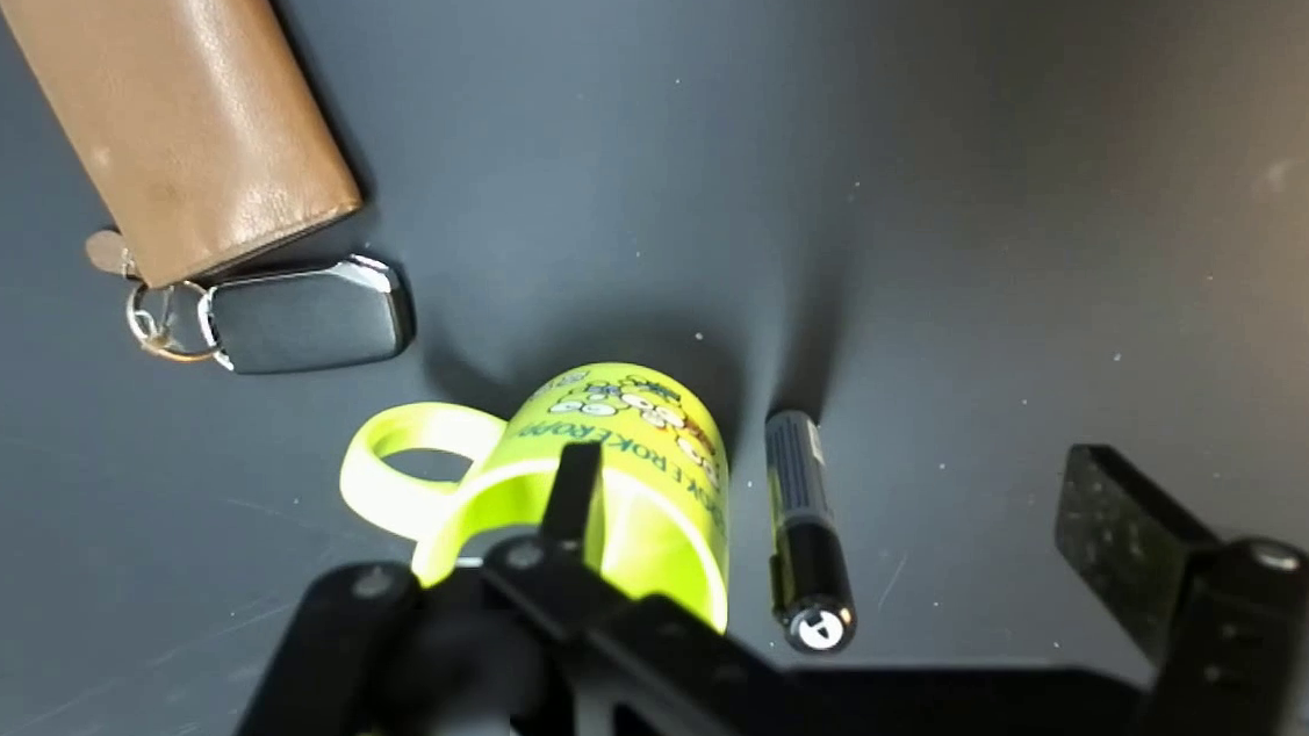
**Question:** The dark key fob, length end to end? Give it in centimeters. Round it.
**Answer:** about 8 centimetres

**Question:** I'm wondering whether the dark key fob is less wide than 1.6 centimetres. (Y/N)
**Answer:** N

**Question:** What's the length of the vector from the brown wallet located at (x=149, y=37) to the dark key fob located at (x=309, y=319)? Give it in centimeters. Round it.
**Answer:** about 10 centimetres

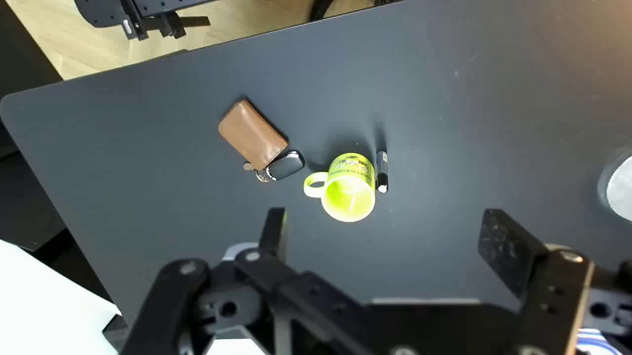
**Question:** The brown wallet, length end to end? Give it in centimeters. Round it.
**Answer:** about 11 centimetres

**Question:** I'm wondering whether the brown wallet is less wide than 10 centimetres. (Y/N)
**Answer:** Y

**Question:** What's the length of the vector from the mug located at (x=345, y=194) to the brown wallet located at (x=247, y=129)? Give it in centimeters. Round it.
**Answer:** about 21 centimetres

